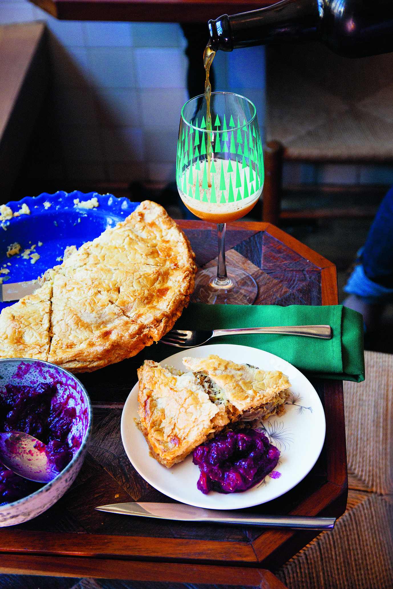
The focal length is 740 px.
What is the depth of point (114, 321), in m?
0.788
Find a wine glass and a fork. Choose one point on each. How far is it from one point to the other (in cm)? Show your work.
Wine glass: at (220, 182), depth ~ 79.5 cm
Fork: at (206, 336), depth ~ 79.5 cm
Offset in the image plane ~ 16.6 cm
Depth offset = 79.5 - 79.5 = 0.0 cm
Distance = sqrt(offset in the image plane**2 + depth offset**2) = sqrt(16.6**2 + 0.0**2) = 16.6 cm
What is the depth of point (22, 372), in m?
0.700
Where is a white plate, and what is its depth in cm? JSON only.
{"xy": [279, 430], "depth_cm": 70.2}
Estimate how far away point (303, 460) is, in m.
0.673
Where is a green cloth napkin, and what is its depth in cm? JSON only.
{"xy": [284, 347], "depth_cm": 77.8}
